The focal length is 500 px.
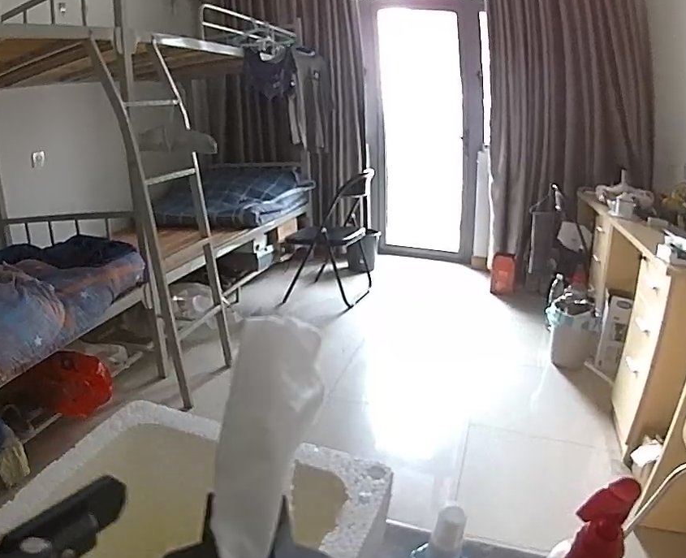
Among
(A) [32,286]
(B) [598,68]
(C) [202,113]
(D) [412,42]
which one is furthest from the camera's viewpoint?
(C) [202,113]

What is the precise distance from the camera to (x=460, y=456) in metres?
1.653

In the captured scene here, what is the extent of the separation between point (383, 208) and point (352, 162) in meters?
0.440

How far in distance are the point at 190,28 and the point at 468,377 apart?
132.07 inches

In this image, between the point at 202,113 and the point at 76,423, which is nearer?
the point at 76,423

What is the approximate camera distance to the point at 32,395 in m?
1.570

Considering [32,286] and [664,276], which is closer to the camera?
[32,286]

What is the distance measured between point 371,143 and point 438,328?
164.6 centimetres

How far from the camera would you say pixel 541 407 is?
6.439 ft

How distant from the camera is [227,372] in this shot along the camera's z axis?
2.118m

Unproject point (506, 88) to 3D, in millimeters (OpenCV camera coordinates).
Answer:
(1172, -1358, 3185)

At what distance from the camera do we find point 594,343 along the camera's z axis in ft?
7.337

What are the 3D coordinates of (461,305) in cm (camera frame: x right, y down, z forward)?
(72.3, 14.2, 298.1)

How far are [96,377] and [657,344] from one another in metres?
1.983

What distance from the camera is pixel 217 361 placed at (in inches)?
86.91

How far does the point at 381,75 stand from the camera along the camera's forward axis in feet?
11.641

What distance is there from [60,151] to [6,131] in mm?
416

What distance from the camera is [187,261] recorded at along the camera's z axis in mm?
2207

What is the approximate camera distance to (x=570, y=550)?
189mm

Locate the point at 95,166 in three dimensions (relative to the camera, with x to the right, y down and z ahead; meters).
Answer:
(-1.493, -0.763, 2.797)

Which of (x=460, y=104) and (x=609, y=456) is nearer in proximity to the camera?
(x=609, y=456)

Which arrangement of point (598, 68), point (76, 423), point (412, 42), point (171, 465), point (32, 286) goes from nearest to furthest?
1. point (171, 465)
2. point (32, 286)
3. point (76, 423)
4. point (598, 68)
5. point (412, 42)

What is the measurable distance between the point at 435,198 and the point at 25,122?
280.9 centimetres
